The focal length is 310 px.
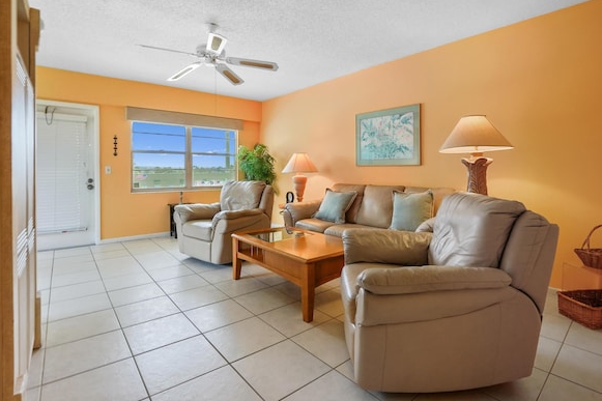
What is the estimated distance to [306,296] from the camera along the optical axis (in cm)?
219

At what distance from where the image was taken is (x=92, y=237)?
4708 millimetres

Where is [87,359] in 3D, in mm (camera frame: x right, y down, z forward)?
(-1204, 897, 1795)

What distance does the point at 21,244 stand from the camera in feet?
4.29

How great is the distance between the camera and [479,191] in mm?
2561

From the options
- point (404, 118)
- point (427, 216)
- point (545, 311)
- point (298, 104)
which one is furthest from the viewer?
point (298, 104)

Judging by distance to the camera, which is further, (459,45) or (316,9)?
(459,45)

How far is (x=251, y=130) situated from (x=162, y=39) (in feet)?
9.76

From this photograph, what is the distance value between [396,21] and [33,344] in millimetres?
3617

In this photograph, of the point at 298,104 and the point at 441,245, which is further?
the point at 298,104

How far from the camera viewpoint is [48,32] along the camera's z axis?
3159 millimetres

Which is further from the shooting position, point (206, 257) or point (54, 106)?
point (54, 106)

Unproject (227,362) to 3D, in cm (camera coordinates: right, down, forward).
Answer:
(-41, 90, 174)

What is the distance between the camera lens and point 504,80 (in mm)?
2880

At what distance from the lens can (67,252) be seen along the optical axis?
13.7 ft

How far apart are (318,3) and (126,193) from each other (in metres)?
3.96

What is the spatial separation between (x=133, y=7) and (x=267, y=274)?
269cm

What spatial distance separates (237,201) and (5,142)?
3108 mm

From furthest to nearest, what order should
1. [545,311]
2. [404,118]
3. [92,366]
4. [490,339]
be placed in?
[404,118] → [545,311] → [92,366] → [490,339]

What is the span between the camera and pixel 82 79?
437 centimetres

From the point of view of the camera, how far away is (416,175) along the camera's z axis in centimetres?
366

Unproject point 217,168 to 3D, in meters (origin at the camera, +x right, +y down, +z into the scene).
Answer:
(-1.57, -0.61, 5.88)

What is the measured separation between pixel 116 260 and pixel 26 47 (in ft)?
8.83
